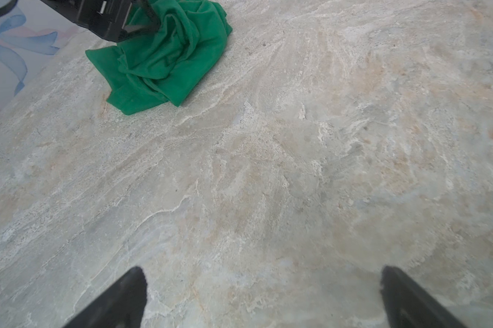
[request] After a 16 cm push forward along its pointing axis, is the end effector still shy of the green cloth near column 154, row 67?
[reply] yes
[request] To point the jaws dead-on at the green cloth near column 154, row 67, how much should they move horizontally and vertically in the gripper's own frame? Answer in a sentence.
[reply] Lining the jaws up with the green cloth near column 154, row 67 requires a translation of 15 cm to the left and 1 cm up.
